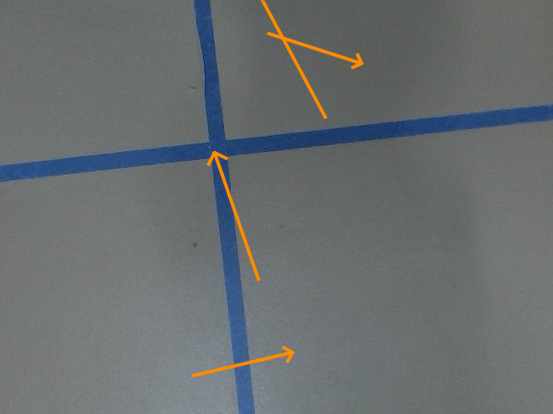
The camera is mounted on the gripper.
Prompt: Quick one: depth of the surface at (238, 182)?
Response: 11.0in

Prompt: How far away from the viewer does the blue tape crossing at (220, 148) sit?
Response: 10.9in

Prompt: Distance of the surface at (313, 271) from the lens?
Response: 11.2in

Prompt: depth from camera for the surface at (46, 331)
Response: 10.9in

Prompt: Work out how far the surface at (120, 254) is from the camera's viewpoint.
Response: 10.9in

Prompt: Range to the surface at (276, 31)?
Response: 10.8in

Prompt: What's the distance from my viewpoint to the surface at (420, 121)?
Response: 11.1in

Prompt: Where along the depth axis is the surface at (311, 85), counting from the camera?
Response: 10.9in

